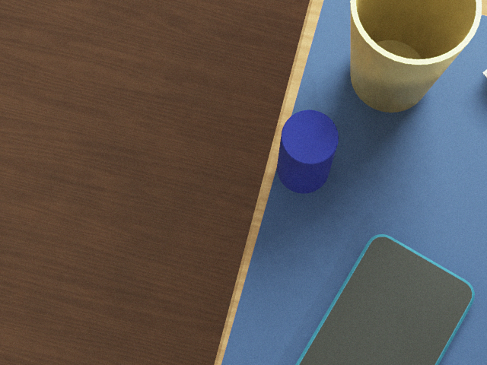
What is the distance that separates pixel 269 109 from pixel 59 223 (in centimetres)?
30.2

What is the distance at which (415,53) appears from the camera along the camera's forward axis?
787 mm

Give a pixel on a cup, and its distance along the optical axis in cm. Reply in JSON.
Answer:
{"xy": [407, 39], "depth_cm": 78.3}

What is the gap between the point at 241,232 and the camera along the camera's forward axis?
1.491 metres

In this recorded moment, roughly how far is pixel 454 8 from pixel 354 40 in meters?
0.065

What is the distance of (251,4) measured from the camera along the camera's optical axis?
5.161 feet

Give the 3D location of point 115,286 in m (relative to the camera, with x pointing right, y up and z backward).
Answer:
(-0.157, -0.127, -1.471)

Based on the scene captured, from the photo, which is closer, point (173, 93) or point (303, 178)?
point (303, 178)

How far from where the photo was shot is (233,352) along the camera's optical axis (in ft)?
2.419

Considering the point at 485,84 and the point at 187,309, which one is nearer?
the point at 485,84

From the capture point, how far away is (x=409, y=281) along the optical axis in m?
0.742

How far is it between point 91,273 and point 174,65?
290 mm

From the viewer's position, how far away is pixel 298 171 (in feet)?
2.359

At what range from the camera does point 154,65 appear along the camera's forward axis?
1.549 m

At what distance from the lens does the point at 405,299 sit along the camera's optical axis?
0.739 metres

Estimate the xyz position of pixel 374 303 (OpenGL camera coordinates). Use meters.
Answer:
(0.080, -0.074, -0.738)

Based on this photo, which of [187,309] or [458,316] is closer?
[458,316]

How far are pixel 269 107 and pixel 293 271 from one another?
798mm
